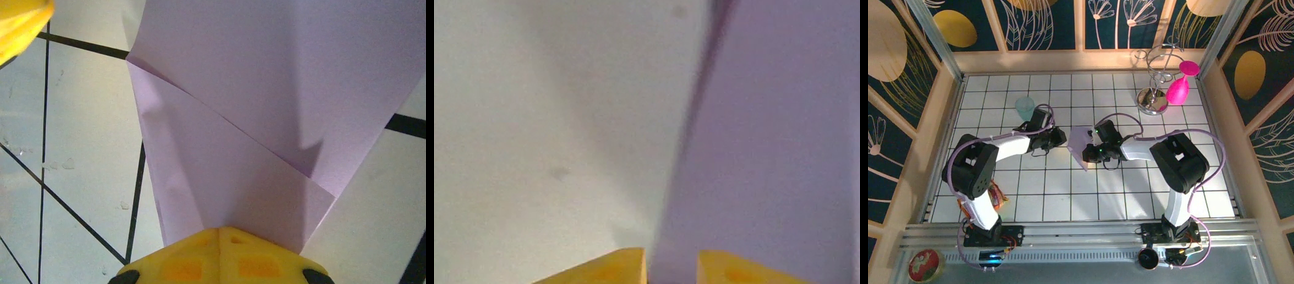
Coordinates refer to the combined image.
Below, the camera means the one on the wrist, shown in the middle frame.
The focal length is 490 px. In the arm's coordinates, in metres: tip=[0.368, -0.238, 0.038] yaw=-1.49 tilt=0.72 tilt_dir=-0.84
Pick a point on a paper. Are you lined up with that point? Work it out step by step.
Paper: pixel (800, 142)
Spot straight below the gripper: (600, 231)
Offset right in the image ≈ 0.070 m
Offset up in the image ≈ 0.016 m
Image right, in the arm's axes = (cos(yaw), sin(yaw)) = (cos(-1.49), sin(-1.49)) = (0.081, -0.997)
Image up, in the arm's axes = (-sin(yaw), cos(yaw)) = (0.997, 0.081)
Move = offset right * image right + offset up * image up = 0.070 * (0.081, -0.997) + 0.016 * (0.997, 0.081) = (0.022, -0.068) m
Target = tip + move = (0.368, -0.238) + (0.022, -0.068) = (0.390, -0.306) m
Length of the move = sqrt(0.022^2 + (-0.068)^2) = 0.071 m
Lined up (within 0.02 m)? 0.071 >= 0.02, so no
